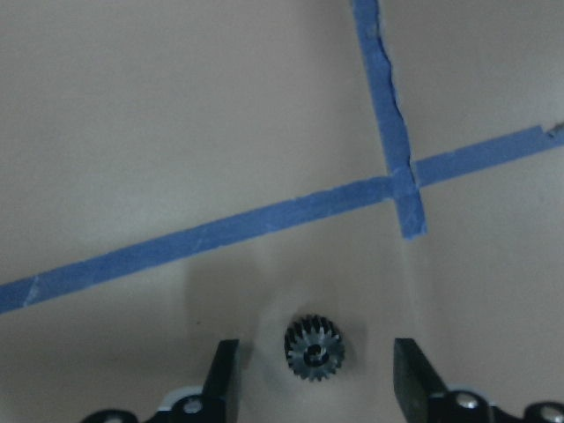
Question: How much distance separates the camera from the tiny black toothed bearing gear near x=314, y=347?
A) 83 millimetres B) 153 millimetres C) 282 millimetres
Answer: B

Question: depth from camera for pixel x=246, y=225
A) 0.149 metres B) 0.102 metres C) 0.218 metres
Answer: A

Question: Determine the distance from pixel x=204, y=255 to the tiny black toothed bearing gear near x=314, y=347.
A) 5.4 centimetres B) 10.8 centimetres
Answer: A

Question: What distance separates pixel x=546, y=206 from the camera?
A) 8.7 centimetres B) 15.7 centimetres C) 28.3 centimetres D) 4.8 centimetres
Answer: B

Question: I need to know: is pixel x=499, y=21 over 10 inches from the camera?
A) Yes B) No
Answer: B

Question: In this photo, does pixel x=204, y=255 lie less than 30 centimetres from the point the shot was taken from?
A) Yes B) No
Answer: A

